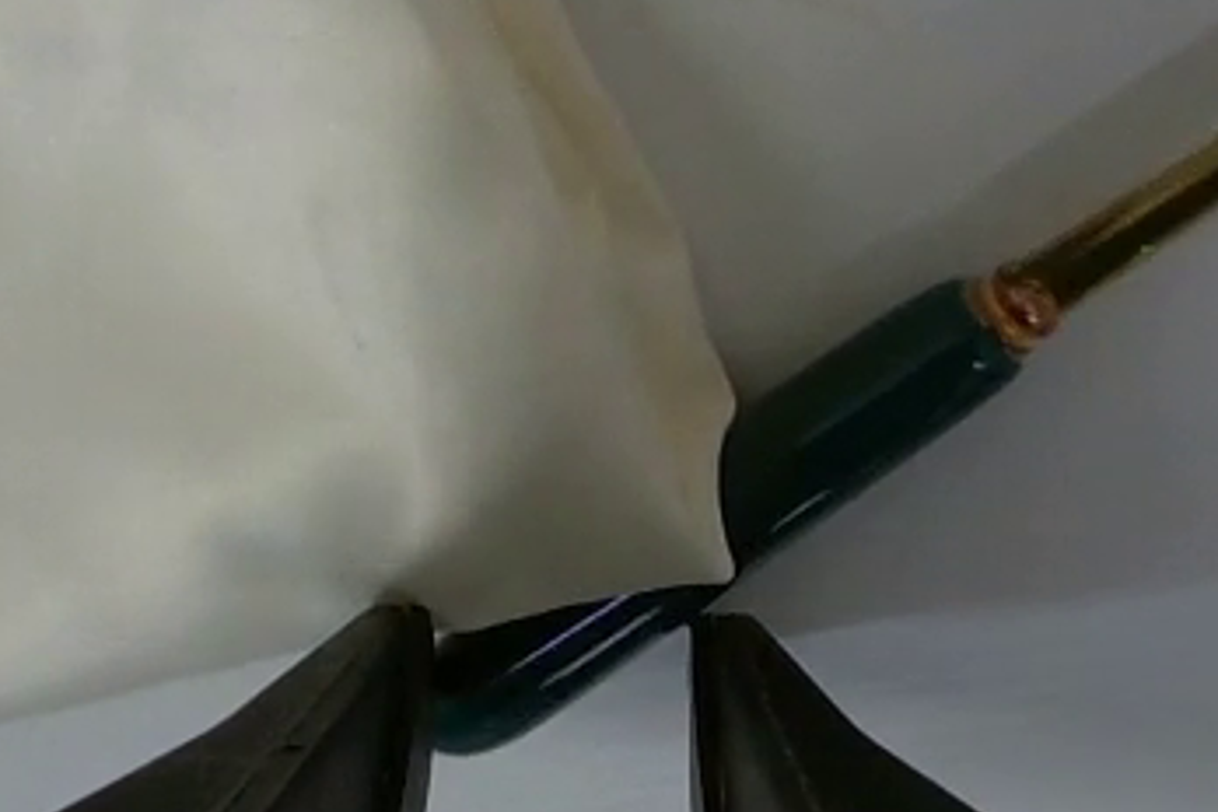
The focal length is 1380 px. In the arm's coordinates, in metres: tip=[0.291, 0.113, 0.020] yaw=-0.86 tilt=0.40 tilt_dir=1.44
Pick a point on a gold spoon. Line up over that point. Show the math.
Gold spoon: pixel (862, 414)
Spot straight below the gripper: (558, 645)
Error right in the picture ≈ 0.029 m
Error up in the picture ≈ 0.034 m
Picture right, in the arm's axes = (cos(yaw), sin(yaw)) = (cos(-0.86), sin(-0.86)) = (0.652, -0.758)
Picture up, in the arm's axes = (-sin(yaw), cos(yaw)) = (0.758, 0.652)
Move = error right × picture right + error up × picture up = 0.029 × (0.652, -0.758) + 0.034 × (0.758, 0.652) = (0.045, 0.000) m
New position = tip + move = (0.291, 0.113) + (0.045, 0.000) = (0.336, 0.113) m
Distance to move = √(0.045² + 0.000²) = 0.045 m
Lined up before moving (within 0.02 m)? 0.045 ≥ 0.02, so no
